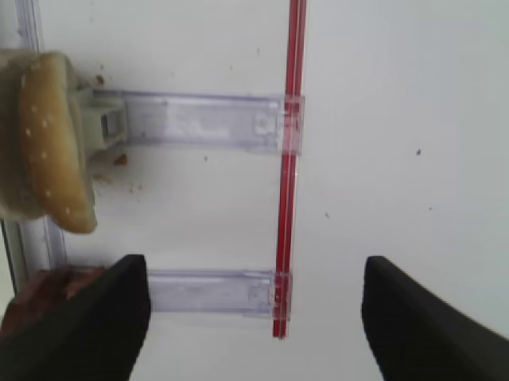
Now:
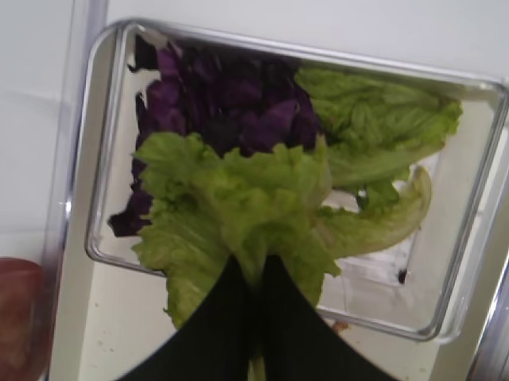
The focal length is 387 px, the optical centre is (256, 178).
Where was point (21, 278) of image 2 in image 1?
out of view
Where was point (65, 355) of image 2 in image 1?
out of view
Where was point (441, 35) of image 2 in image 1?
out of view
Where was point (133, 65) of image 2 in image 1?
out of view
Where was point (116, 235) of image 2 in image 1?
out of view
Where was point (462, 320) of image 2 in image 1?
out of view
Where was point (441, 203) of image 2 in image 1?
out of view
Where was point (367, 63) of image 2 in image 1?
out of view
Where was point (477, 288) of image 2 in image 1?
out of view
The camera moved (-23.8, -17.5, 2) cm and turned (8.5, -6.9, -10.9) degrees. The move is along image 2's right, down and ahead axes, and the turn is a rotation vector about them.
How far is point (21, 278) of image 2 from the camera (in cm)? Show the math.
Match in image 1: out of view, so can't triangulate
Estimated depth ~ 24.2 cm
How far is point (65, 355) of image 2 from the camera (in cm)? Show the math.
Match in image 1: out of view, so can't triangulate
Estimated depth ~ 27.3 cm
